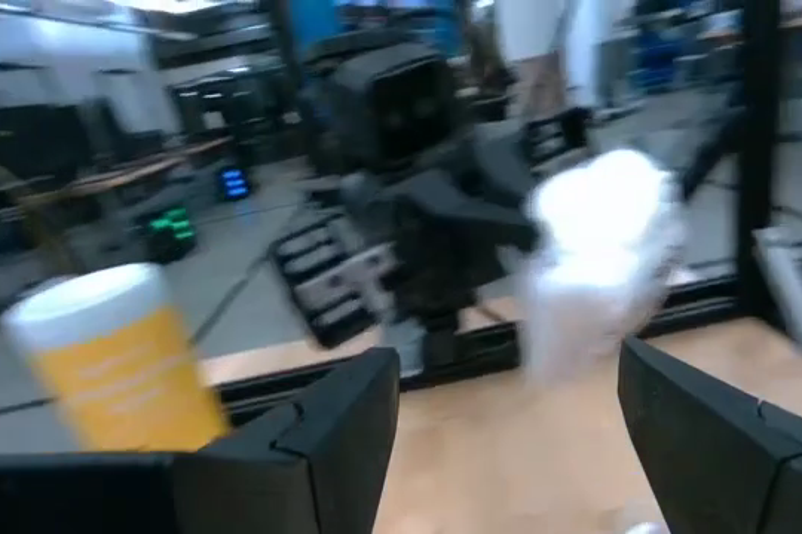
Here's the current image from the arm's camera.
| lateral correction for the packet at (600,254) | Right. |
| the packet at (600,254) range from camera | 5.8 in. |
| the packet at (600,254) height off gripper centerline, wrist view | Up by 0.4 in. |
